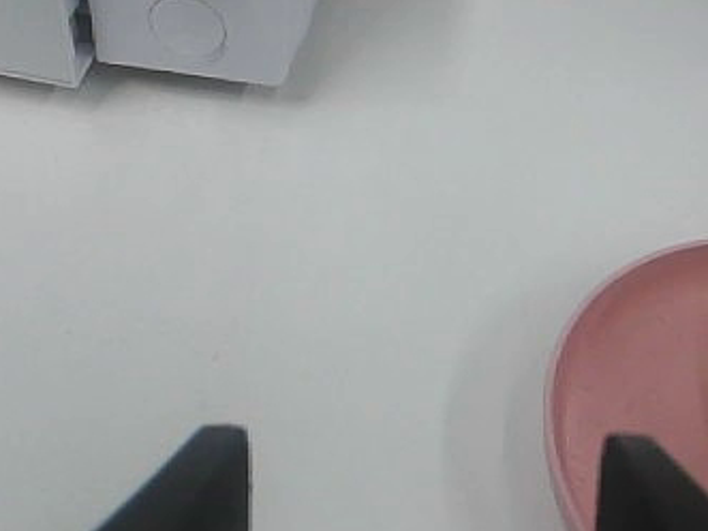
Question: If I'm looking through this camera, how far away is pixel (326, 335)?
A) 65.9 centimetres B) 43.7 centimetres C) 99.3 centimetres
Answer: B

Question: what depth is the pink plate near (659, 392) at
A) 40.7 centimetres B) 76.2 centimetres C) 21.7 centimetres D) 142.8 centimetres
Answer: A

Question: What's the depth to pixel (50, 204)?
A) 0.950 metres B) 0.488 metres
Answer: B

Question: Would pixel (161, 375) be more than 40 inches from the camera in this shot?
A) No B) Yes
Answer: A

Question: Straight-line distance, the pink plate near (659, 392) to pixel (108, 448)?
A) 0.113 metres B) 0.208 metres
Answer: B

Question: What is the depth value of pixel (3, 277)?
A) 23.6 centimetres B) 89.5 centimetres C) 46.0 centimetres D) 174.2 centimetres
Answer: C

